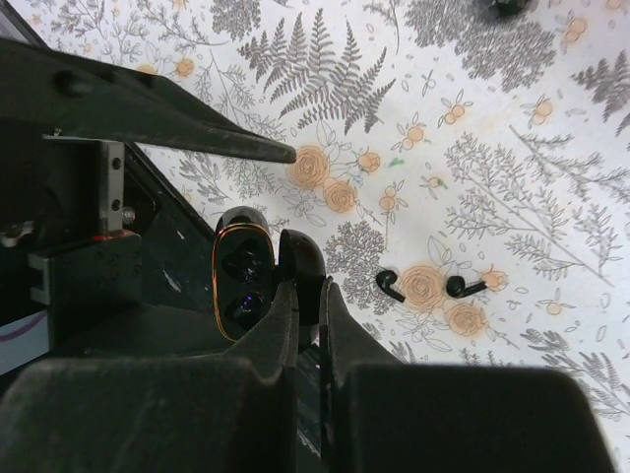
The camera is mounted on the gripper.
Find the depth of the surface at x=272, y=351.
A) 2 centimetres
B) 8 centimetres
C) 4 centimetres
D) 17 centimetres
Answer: B
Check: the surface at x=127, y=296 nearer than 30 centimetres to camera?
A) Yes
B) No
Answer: A
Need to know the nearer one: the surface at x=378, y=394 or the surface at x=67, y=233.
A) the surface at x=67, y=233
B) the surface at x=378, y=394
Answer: B
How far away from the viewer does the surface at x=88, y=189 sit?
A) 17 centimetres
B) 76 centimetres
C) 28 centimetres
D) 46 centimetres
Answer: A
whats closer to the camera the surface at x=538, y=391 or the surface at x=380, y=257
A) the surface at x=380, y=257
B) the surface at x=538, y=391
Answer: B
